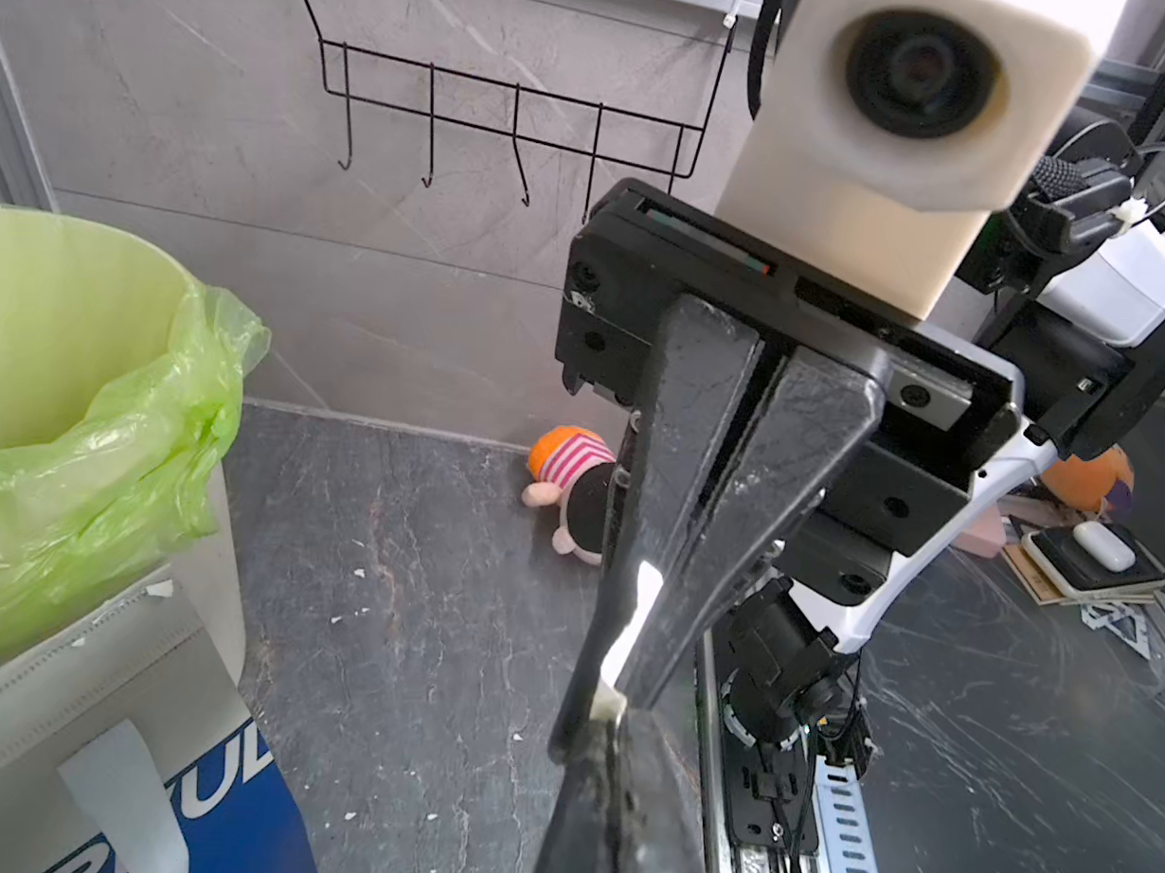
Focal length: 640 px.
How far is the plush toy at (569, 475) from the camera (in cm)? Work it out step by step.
Actual span ≈ 13.4 cm
Edge pixels: (557, 551), (577, 428)
Span in pixels = √((577 - 557)² + (551 - 428)²) = 125 px
Distance from the camera = focal length × actual span / span in pixels = 640 × 13.4 / 125 = 68.6 cm
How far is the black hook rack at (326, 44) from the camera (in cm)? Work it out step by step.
Actual span ≈ 35.6 cm
Edge pixels: (317, 41), (705, 134)
Span in pixels = √((705 - 317)² + (134 - 41)²) = 399 px
Distance from the camera = focal length × actual span / span in pixels = 640 × 35.6 / 399 = 57.1 cm
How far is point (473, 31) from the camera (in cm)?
55.6
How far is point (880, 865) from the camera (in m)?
0.496
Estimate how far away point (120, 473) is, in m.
0.286
